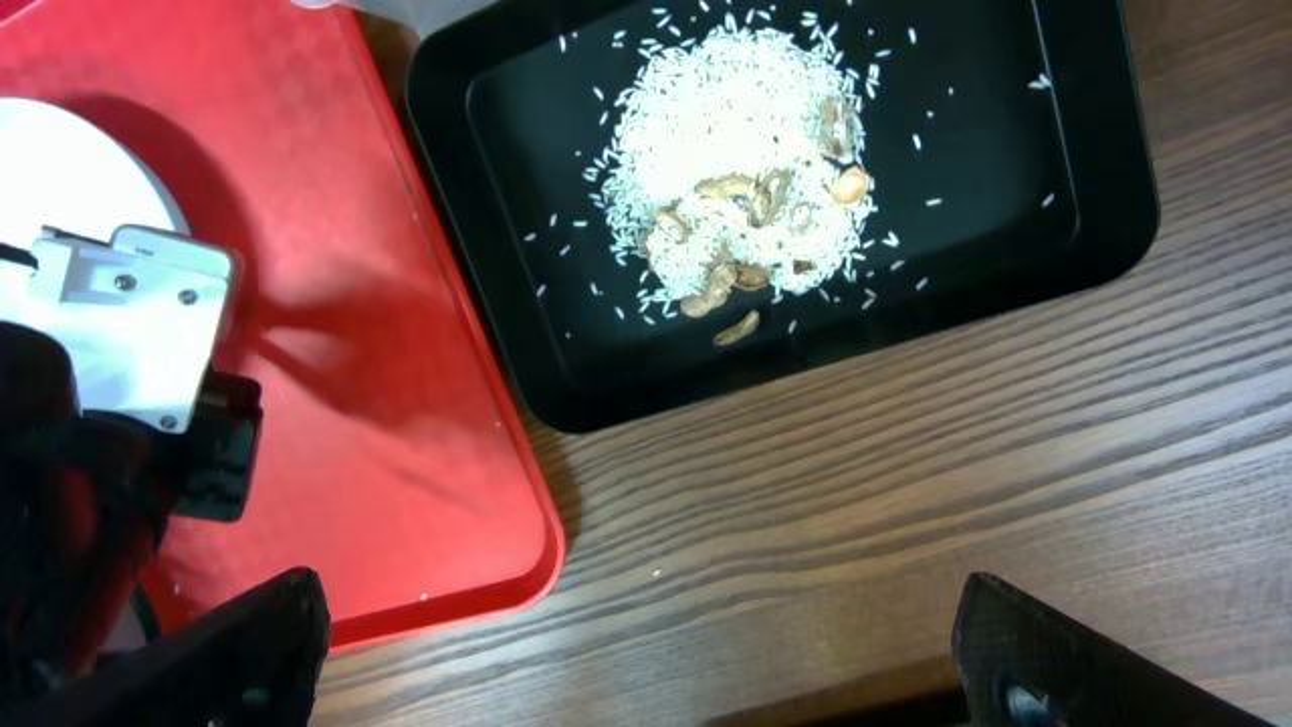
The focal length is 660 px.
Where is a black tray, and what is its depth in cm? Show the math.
Location: (1024, 144)
Opposite edges: (454, 242), (1127, 55)
Apparent size = √((1127 − 454)² + (242 − 55)²) = 698 px
Actual size ≈ 27.5 cm
Depth = focal length × actual size ÷ apparent size = 660 × 27.5 ÷ 698 = 26.0 cm
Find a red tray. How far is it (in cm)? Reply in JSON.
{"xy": [400, 501], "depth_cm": 37.9}
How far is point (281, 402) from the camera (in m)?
0.376
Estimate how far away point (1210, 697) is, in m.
0.061
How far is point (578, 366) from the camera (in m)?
0.340
